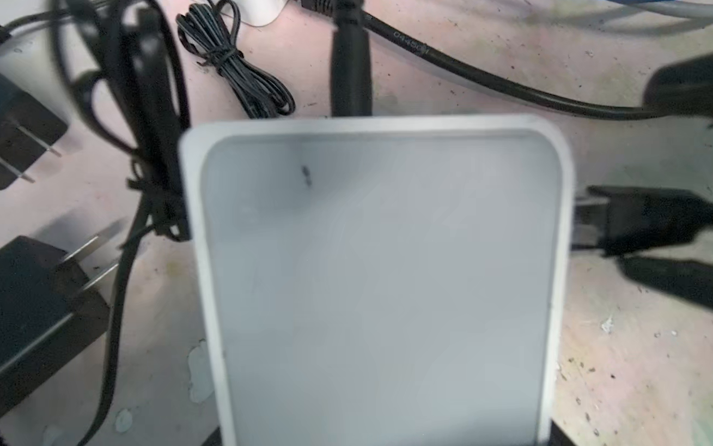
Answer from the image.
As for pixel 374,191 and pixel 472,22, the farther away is pixel 472,22.
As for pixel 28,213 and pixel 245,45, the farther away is pixel 245,45.
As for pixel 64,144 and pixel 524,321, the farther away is pixel 64,144.
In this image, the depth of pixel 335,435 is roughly 2.9 in.
